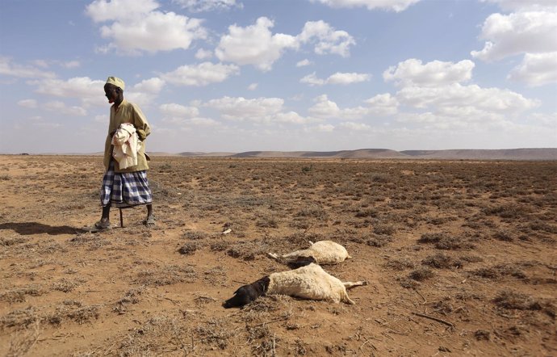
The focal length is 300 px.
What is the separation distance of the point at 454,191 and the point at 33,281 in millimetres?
14074

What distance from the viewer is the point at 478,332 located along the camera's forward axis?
8.87ft

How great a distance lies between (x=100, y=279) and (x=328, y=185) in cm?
1298

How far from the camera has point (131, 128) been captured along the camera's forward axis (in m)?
5.48

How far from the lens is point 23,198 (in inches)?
403

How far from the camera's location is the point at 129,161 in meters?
5.43

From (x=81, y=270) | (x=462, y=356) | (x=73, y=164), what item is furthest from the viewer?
(x=73, y=164)

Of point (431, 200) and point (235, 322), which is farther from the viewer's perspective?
point (431, 200)

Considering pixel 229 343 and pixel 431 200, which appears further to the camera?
pixel 431 200

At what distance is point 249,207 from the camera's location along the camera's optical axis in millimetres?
8836

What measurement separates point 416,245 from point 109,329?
16.0ft

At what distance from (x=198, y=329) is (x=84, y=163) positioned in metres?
37.4

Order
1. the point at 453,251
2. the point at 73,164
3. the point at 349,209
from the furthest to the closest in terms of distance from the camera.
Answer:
the point at 73,164, the point at 349,209, the point at 453,251

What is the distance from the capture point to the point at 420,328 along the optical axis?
2.85 meters

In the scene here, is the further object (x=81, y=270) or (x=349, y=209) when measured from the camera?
(x=349, y=209)

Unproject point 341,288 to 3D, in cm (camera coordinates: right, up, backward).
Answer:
(71, -123, -339)

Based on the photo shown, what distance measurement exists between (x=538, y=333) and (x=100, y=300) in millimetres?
4197

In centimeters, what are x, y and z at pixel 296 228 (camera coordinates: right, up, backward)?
(40, -110, -675)

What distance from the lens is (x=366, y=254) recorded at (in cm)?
504

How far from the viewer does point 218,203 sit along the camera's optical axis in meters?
9.58

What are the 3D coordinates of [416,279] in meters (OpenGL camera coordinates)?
(1.81, -1.32, -3.97)

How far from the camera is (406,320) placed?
3.00 meters

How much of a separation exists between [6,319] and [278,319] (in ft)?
7.96
